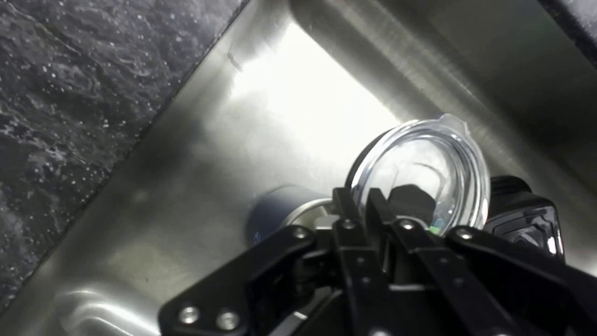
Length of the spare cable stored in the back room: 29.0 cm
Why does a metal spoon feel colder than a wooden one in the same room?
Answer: Metal conducts heat away from the skin faster than wood does.
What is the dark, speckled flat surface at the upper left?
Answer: A countertop
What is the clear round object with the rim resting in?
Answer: It is resting in a shiny metal sink or basin.
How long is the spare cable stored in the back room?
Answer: 29.0 cm
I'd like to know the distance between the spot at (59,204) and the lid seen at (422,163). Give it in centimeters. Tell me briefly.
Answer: They're about 17.8 centimetres apart.
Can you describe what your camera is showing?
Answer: My black gripper is reaching into a shiny metal basin that holds a clear round lid-like object, a dark blue item and a black item, with a dark speckled surface beside it.
